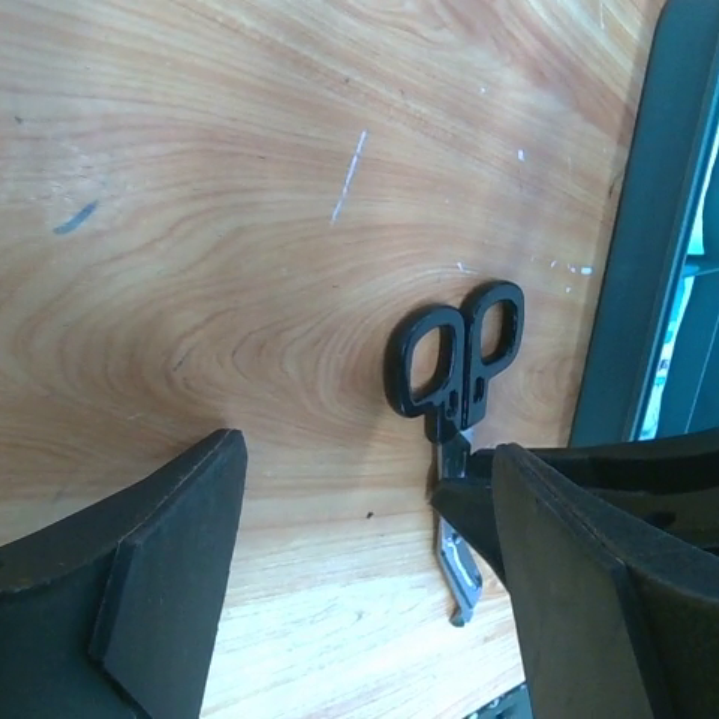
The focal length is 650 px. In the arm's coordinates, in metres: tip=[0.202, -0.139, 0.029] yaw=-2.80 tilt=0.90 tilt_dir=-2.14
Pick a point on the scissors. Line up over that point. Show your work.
Scissors: at (451, 397)
Where the gripper would land: (298, 412)
Gap right in the image ~ 0.055 m
Gap up in the image ~ -0.011 m, ignoring height (the point only appears above the landing spot because of the viewpoint)
Image right, in the arm's axes = (cos(yaw), sin(yaw)) = (cos(-2.80), sin(-2.80)) = (-0.942, -0.335)
Image up, in the arm's axes = (-sin(yaw), cos(yaw)) = (0.335, -0.942)
Move = gap right * image right + gap up * image up = 0.055 * (-0.942, -0.335) + (-0.011) * (0.335, -0.942) = (-0.055, -0.008) m
Target = tip + move = (0.202, -0.139) + (-0.055, -0.008) = (0.147, -0.147) m
Length of the move = sqrt((-0.055)**2 + (-0.008)**2) = 0.056 m
Lined up already (within 0.02 m)? 0.056 >= 0.02, so no
